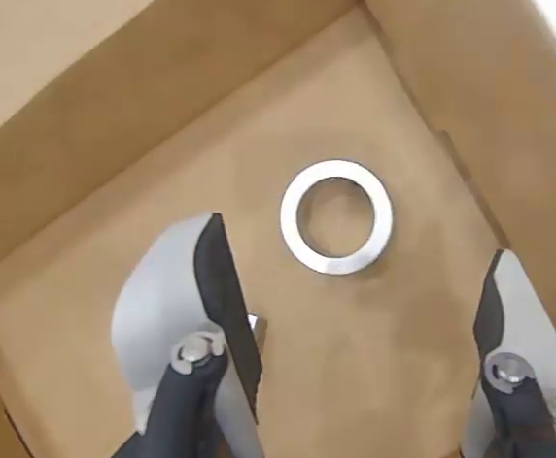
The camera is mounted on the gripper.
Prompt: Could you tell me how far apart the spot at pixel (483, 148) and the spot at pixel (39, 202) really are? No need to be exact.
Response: approx. 209 millimetres

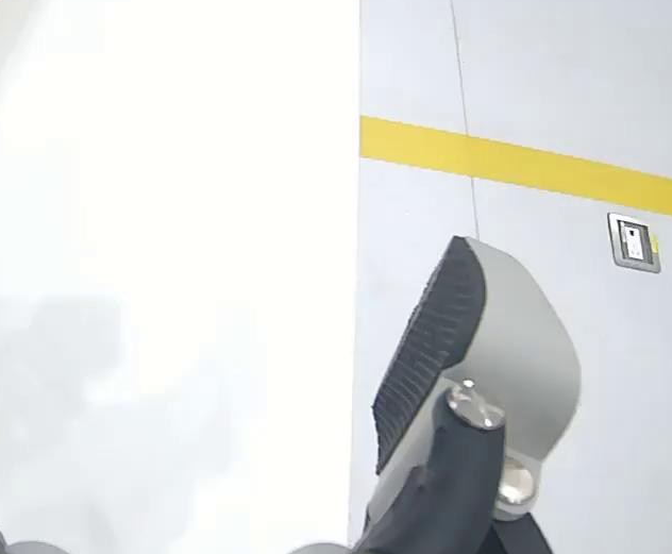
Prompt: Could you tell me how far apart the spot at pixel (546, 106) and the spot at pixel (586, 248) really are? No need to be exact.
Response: approx. 270 millimetres

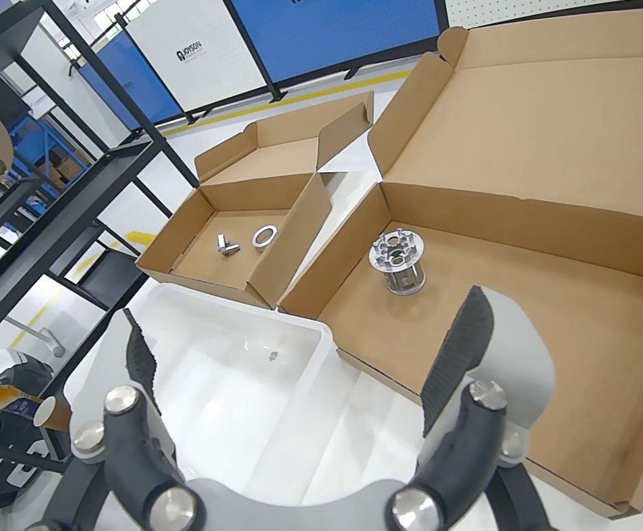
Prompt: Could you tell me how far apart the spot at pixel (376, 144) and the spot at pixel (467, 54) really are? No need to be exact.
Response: approx. 185 millimetres

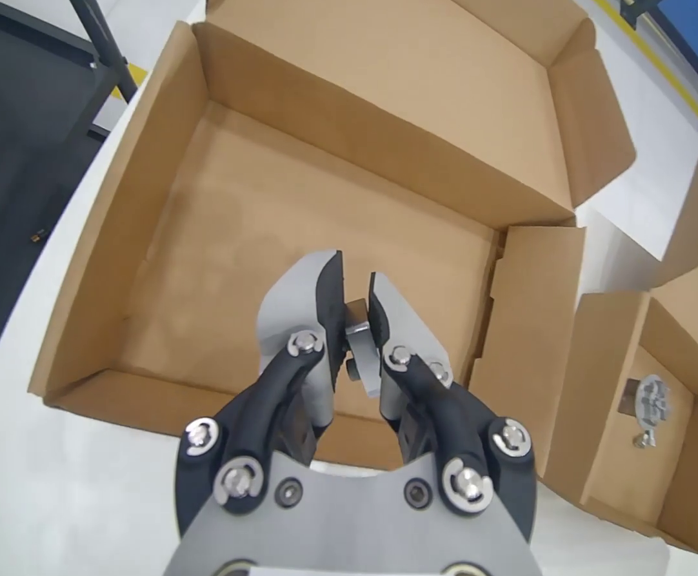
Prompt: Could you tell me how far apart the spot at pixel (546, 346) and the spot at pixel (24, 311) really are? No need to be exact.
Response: approx. 382 millimetres

